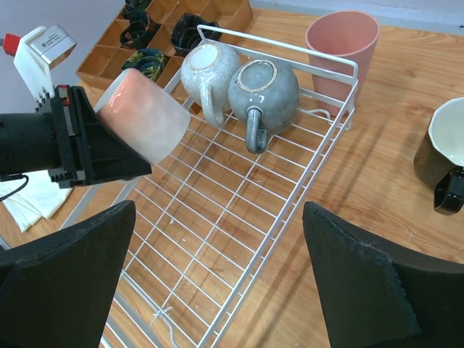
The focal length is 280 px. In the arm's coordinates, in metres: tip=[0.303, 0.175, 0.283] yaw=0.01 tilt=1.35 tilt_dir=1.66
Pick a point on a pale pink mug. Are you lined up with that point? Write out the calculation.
Pale pink mug: pixel (345, 34)
Going straight down, the gripper lands at: (285, 273)
Offset right in the image: about 0.122 m
Offset up in the image: about 0.294 m
Image right, in the arm's axes = (cos(yaw), sin(yaw)) = (cos(0.01), sin(0.01)) = (1.000, 0.010)
Image up, in the arm's axes = (-sin(yaw), cos(yaw)) = (-0.010, 1.000)
Move = offset right * image right + offset up * image up = 0.122 * (1.000, 0.010) + 0.294 * (-0.010, 1.000) = (0.119, 0.295) m
Goal = tip + move = (0.303, 0.175) + (0.119, 0.295) = (0.422, 0.470) m
Length of the move = sqrt(0.119^2 + 0.295^2) = 0.318 m
Lined up (within 0.02 m)? 0.318 >= 0.02, so no
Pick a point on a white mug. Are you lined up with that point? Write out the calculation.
White mug: pixel (208, 69)
Going straight down, the gripper lands at: (285, 273)
Offset right in the image: about -0.068 m
Offset up in the image: about 0.260 m
Image right, in the arm's axes = (cos(yaw), sin(yaw)) = (cos(0.01), sin(0.01)) = (1.000, 0.010)
Image up, in the arm's axes = (-sin(yaw), cos(yaw)) = (-0.010, 1.000)
Move = offset right * image right + offset up * image up = -0.068 * (1.000, 0.010) + 0.260 * (-0.010, 1.000) = (-0.071, 0.259) m
Goal = tip + move = (0.303, 0.175) + (-0.071, 0.259) = (0.232, 0.434) m
Length of the move = sqrt((-0.071)^2 + 0.259^2) = 0.269 m
Lined up (within 0.02 m)? 0.269 >= 0.02, so no
